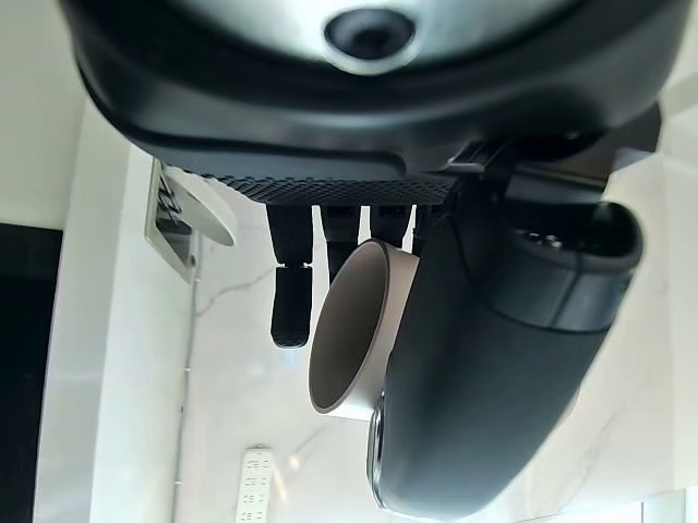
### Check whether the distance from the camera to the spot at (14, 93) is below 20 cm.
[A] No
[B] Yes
A

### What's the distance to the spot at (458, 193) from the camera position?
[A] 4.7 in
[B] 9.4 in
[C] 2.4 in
C

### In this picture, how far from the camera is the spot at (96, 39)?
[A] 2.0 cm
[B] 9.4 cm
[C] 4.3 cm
C

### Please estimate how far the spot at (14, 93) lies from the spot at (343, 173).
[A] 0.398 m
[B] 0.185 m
A

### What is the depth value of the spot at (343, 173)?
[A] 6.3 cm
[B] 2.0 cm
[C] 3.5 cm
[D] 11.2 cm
A

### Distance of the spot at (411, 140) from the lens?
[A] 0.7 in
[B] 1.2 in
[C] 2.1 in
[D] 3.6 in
C

